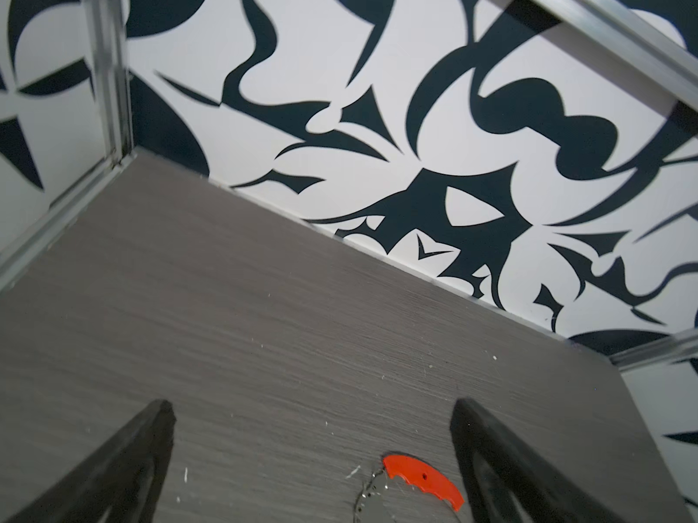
Distance from the claw tips to the red segment located at (422, 480) is estimated at 379 mm.
